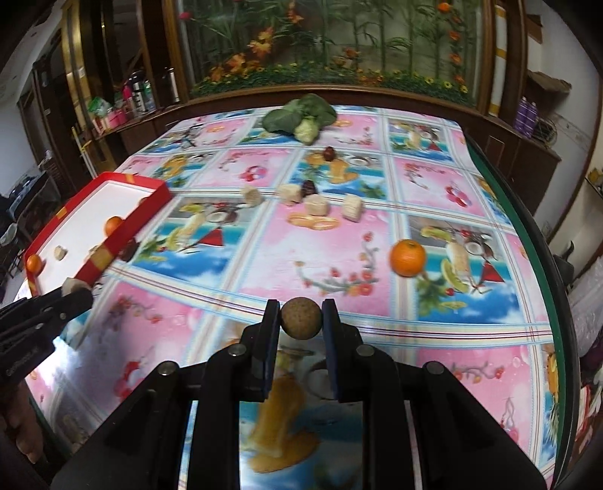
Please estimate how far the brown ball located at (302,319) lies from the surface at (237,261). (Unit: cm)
About 11.5 cm.
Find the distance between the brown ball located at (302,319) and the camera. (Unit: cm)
About 10.3 cm.
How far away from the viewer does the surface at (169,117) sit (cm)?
About 112.4 cm.
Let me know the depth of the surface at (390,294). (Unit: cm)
About 16.8 cm.
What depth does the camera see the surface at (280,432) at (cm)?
About 10.7 cm.
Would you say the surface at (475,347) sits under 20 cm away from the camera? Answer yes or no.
Yes.
